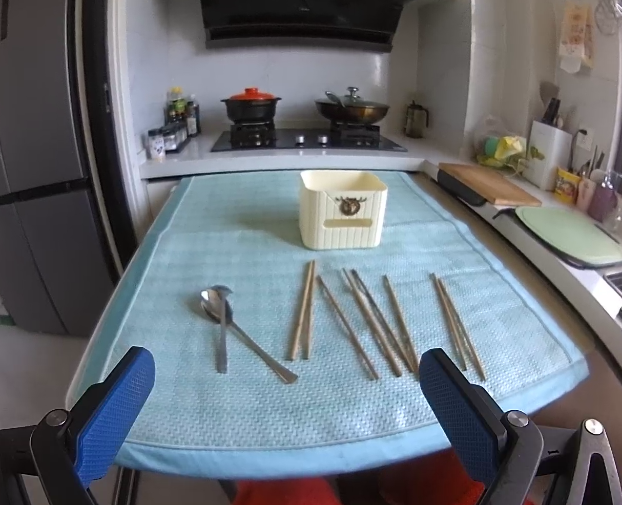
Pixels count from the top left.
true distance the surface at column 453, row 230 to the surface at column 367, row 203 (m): 0.291
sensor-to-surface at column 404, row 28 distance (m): 1.307
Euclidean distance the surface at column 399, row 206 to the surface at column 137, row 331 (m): 0.714
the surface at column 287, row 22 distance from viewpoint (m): 1.133
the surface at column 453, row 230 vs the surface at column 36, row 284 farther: surface at column 36, row 284
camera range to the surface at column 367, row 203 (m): 0.592
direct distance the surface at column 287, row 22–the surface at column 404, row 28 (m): 0.642
